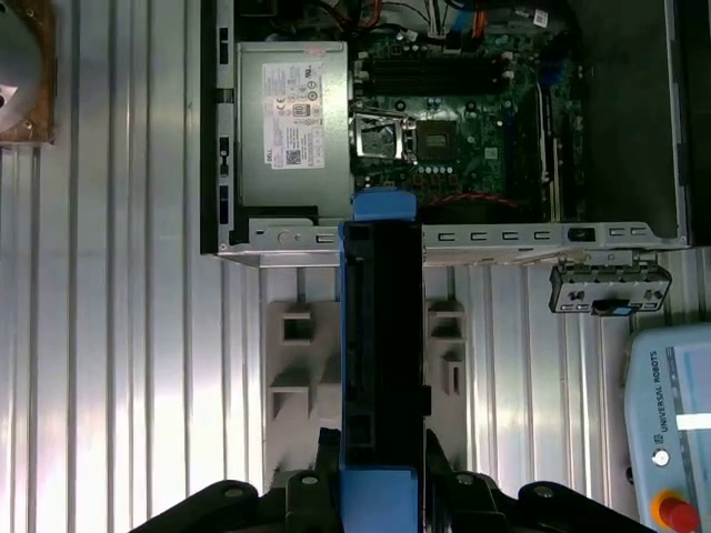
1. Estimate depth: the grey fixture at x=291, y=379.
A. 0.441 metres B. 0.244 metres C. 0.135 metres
A.
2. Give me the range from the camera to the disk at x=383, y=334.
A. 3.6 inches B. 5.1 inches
B.
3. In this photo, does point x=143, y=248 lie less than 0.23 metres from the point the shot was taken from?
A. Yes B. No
B.
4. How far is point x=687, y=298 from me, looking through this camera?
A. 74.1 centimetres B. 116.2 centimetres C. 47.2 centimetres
C.
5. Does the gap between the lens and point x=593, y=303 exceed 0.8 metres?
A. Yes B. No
B.
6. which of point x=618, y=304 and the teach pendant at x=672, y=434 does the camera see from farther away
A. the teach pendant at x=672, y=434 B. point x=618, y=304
A.
